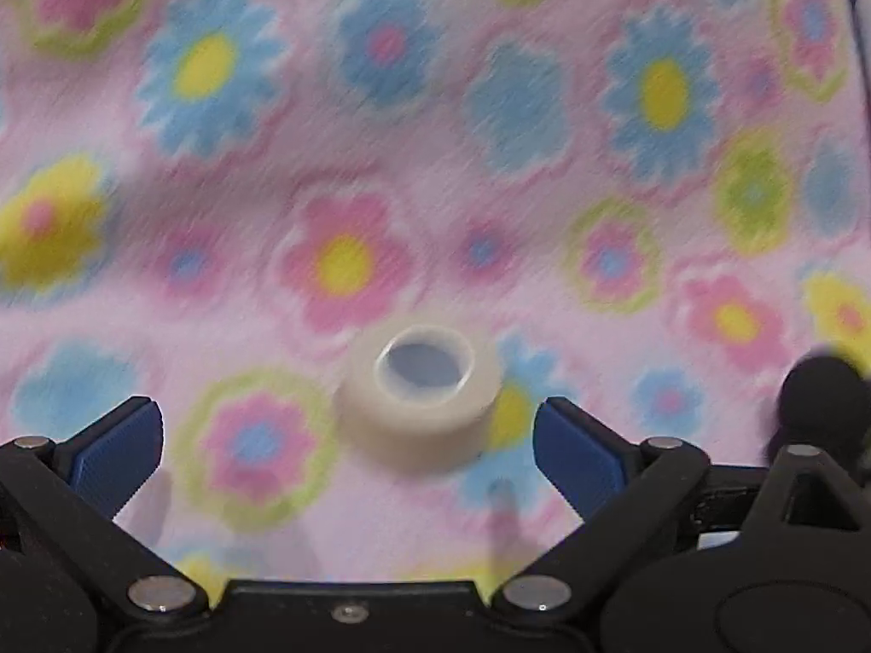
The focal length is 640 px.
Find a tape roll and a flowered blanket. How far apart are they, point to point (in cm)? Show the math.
Tape roll: pixel (420, 388), depth ≈ 17.9 cm
Flowered blanket: pixel (282, 26), depth ≈ 22.9 cm
Gap across the image ≈ 13.3 cm
Depth gap = 22.9 - 17.9 = 5.0 cm
Distance = √(gap across the image² + depth gap²) = √(13.3² + 5.0²) = 14.2 cm
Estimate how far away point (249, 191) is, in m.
0.233
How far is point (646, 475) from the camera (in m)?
0.084
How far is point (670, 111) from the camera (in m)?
0.243
